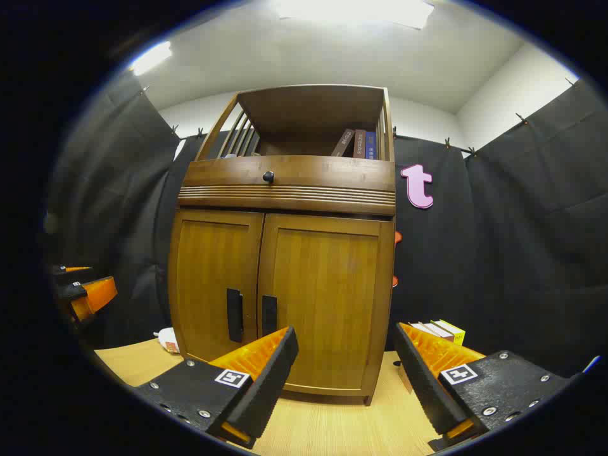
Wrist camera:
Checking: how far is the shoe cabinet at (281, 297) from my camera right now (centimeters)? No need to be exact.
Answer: 42 cm.
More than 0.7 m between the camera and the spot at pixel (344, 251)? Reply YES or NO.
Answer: NO.
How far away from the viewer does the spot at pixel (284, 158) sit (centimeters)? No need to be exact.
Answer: 48 cm.
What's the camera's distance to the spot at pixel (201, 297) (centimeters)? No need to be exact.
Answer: 45 cm.
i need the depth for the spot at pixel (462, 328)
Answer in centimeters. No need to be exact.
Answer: 69 cm.
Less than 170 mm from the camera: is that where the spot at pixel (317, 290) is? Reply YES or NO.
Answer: NO.
